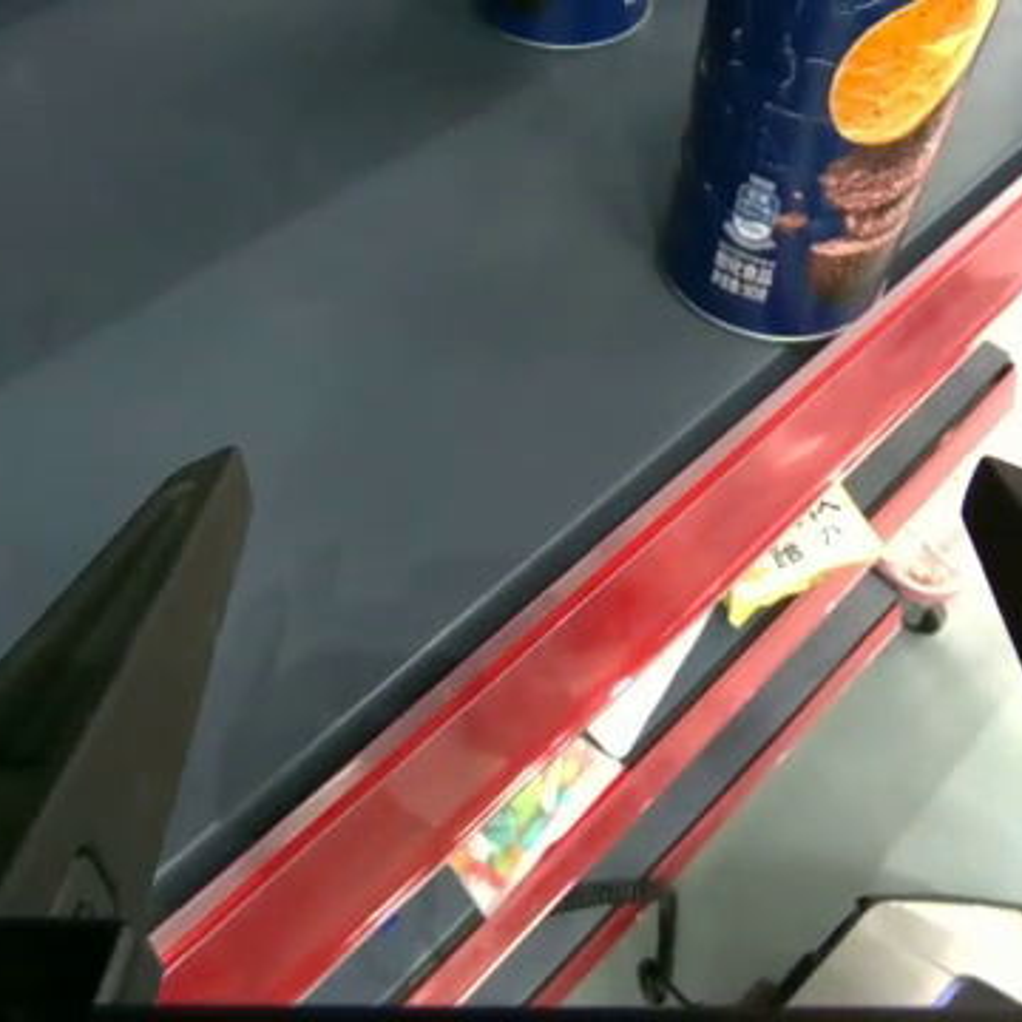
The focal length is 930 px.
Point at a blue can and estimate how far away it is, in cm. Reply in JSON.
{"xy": [824, 89], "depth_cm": 20.2}
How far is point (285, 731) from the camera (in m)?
0.209
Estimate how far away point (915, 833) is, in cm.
109.3
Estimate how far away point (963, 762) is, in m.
1.157
